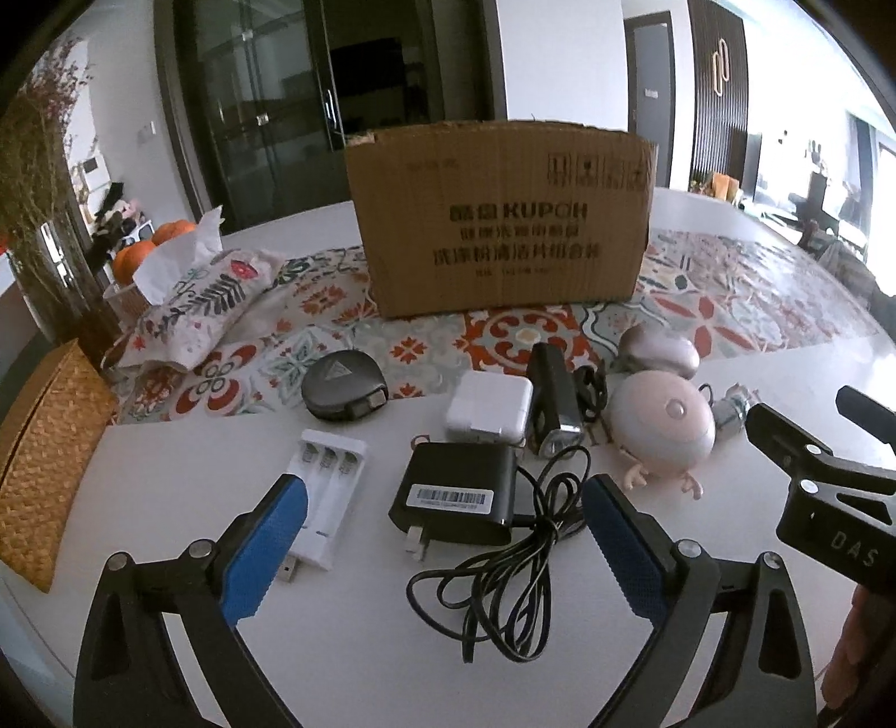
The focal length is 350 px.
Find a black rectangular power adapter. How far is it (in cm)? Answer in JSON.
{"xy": [455, 491], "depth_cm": 14.2}
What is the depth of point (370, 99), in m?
1.625
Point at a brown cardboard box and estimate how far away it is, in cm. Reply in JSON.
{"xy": [493, 213], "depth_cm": 22.3}
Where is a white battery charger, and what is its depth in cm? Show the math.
Position in the image: (490, 405)
Opposite edges: (449, 404), (529, 412)
Size in pixels = sqrt((529 - 449)**2 + (412 - 404)**2) = 80 px
Actual size ~ 4.2 cm
Depth = focal length * actual size / size in pixels = 350 * 4.2 / 80 = 18.4 cm
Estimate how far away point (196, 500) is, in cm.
17.8
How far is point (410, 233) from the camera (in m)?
0.232
